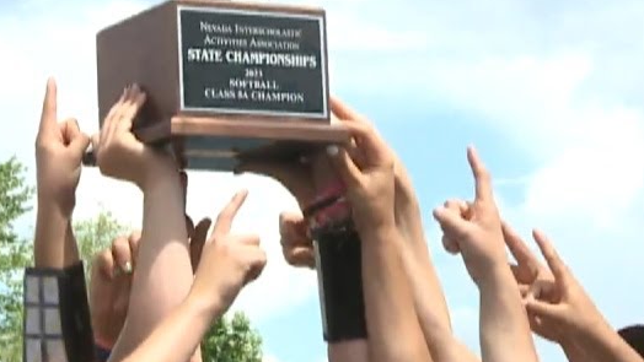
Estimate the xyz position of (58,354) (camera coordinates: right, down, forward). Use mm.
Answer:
(-782, 514, 5894)

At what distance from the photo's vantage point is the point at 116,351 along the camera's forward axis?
5416mm

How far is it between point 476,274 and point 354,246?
750mm

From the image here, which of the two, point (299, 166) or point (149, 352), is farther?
point (299, 166)

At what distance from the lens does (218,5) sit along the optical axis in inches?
251

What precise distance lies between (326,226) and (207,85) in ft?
2.00

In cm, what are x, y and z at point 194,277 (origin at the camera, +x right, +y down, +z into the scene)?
(-33, 25, 517)

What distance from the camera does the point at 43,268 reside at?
5.92m

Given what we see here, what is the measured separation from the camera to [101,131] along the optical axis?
6144 millimetres

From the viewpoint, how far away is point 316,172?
6.32 m

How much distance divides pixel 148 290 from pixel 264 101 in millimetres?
1088

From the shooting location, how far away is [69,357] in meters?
5.90

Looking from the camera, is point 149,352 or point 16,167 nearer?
point 149,352

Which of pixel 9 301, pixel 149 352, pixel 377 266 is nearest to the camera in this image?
pixel 149 352

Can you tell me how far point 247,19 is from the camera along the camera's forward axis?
21.0ft

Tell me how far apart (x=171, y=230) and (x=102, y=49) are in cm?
126

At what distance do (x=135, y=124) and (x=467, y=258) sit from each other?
149cm

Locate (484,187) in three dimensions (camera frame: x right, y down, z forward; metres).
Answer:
(0.44, 0.02, 5.39)

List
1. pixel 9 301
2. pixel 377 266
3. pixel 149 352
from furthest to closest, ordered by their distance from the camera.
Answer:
pixel 9 301 → pixel 377 266 → pixel 149 352

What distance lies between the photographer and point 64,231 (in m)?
5.93

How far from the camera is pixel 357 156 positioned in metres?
6.05

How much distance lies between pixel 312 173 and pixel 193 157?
1.27 ft

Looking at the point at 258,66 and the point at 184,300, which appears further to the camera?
the point at 258,66
